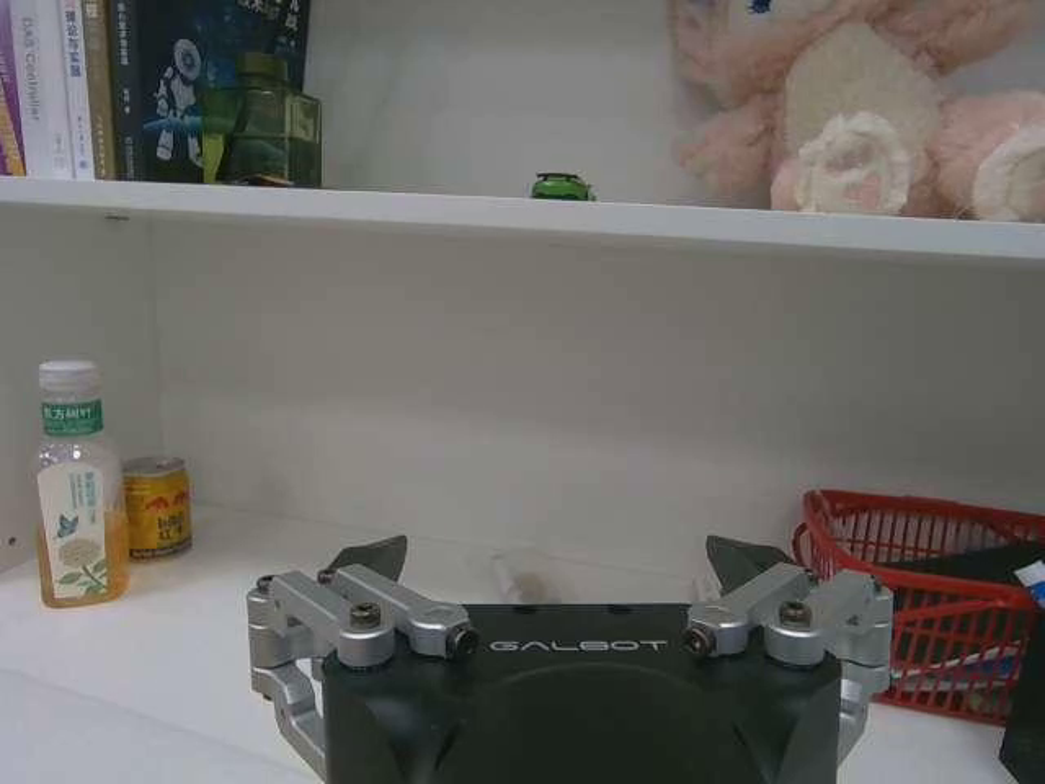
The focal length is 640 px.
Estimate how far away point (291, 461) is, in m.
0.730
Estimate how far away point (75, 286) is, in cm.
62.4
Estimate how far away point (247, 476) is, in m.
0.745
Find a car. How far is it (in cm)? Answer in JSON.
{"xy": [560, 187], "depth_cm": 43.1}
